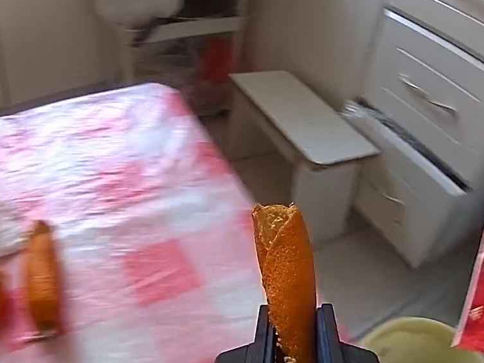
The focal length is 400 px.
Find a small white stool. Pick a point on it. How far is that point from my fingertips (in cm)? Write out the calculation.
Where the fingertips would meet: pixel (289, 320), depth ≈ 13.1 cm
Small white stool: pixel (277, 112), depth ≈ 81.9 cm
Ahead = object depth - fingertip depth = 81.9 - 13.1 = 68.8 cm
Right of the fingertips ≈ -2.7 cm
Down from the fingertips ≈ -25.7 cm
Total distance = √(ahead² + right² + down²) = √(68.8² + (-2.7)² + (-25.7)²) = 73.5 cm
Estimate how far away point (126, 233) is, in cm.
31.6
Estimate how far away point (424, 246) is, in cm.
78.3
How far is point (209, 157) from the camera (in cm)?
40.5
